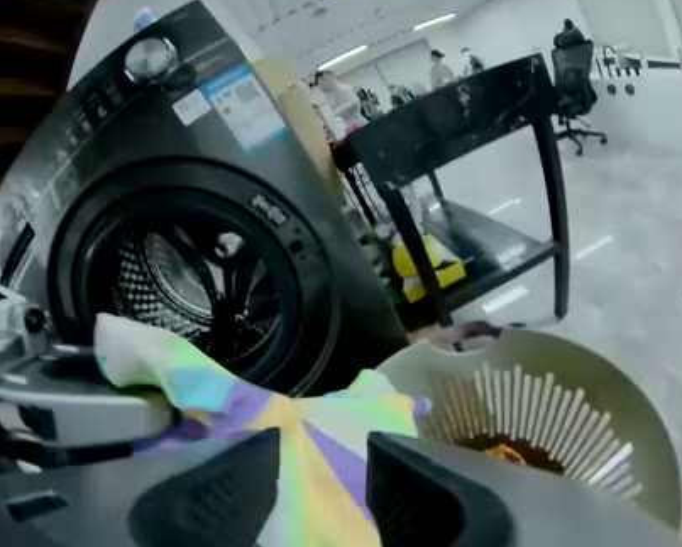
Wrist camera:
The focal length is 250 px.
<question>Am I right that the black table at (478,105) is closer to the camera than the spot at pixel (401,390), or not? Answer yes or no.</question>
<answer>no</answer>
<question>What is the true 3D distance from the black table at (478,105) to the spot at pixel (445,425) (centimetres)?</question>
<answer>60.7</answer>
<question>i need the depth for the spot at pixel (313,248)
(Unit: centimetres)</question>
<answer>37.5</answer>
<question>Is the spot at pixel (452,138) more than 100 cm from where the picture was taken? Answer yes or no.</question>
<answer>no</answer>
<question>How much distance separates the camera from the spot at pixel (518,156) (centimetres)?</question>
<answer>226.1</answer>
